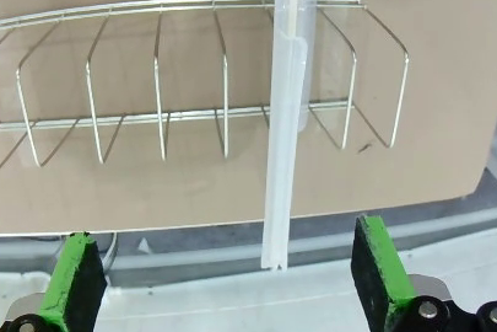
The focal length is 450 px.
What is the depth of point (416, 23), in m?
0.33
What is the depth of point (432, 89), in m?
0.36
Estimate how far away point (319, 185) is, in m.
0.40
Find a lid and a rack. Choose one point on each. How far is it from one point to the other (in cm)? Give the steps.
Lid: pixel (287, 91), depth ≈ 19.1 cm
Rack: pixel (162, 86), depth ≈ 34.3 cm
Difference across the image ≈ 8.4 cm
Depth difference = 34.3 − 19.1 = 15.2 cm
Straight-line distance = √(difference across the image² + depth difference²) = √(8.4² + 15.2²) = 17.4 cm
